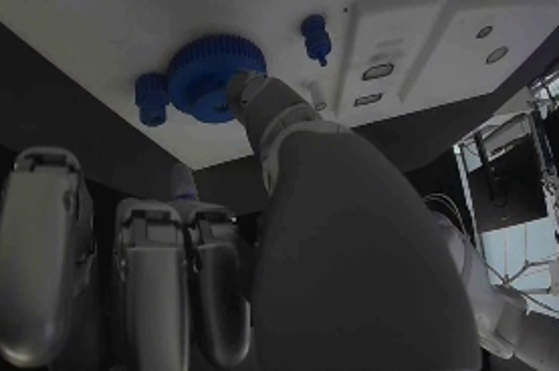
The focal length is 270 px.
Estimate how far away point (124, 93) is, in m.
0.156
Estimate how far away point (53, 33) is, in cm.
10.2
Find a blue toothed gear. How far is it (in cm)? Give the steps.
Location: (198, 75)
Edges: (186, 111), (238, 37)
Size in the image = sqrt((238 - 186)**2 + (111 - 37)**2) = 90 px
Physical size ~ 4.8 cm
Depth = focal length * physical size / size in the image = 270 * 4.8 / 90 = 14.4 cm
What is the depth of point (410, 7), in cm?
12.2
